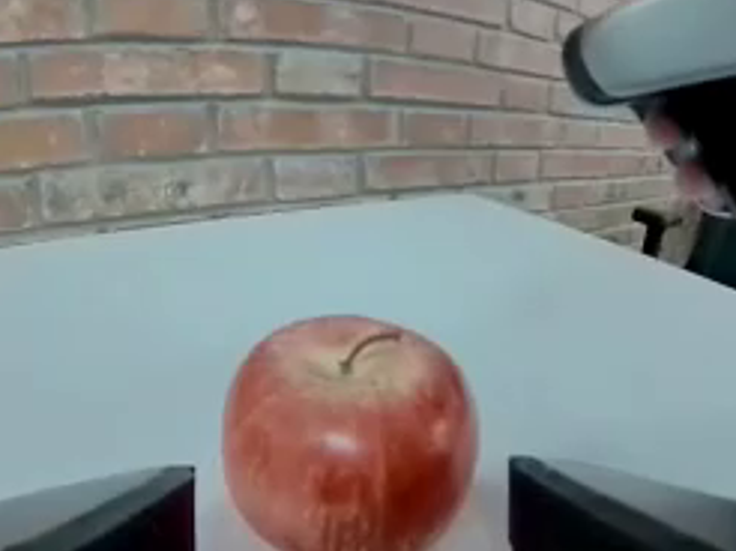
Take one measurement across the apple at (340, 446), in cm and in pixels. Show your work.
Physical size ~ 6.4 cm
Opposite edges: (222, 446), (477, 446)
Apparent size = 477 - 222 = 255 px
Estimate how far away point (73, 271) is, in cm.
32.4
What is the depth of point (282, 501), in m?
0.095
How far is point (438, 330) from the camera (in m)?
0.284
